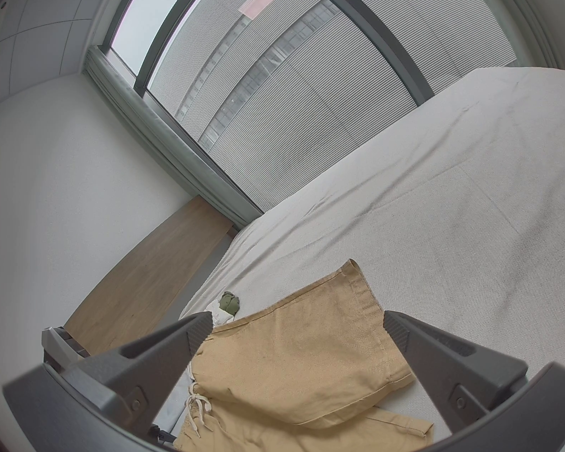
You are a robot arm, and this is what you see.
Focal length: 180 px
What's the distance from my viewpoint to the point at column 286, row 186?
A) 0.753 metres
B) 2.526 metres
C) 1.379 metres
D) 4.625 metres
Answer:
C
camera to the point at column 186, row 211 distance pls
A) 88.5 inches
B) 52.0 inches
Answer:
B
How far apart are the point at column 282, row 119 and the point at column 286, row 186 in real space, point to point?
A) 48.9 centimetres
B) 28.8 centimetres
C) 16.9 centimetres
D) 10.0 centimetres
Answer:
A
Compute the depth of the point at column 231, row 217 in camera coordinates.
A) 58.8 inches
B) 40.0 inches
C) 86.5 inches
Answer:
A
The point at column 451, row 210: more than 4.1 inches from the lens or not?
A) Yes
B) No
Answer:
A
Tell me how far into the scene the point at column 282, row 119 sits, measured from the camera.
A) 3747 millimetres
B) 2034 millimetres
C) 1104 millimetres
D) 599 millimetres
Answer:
C
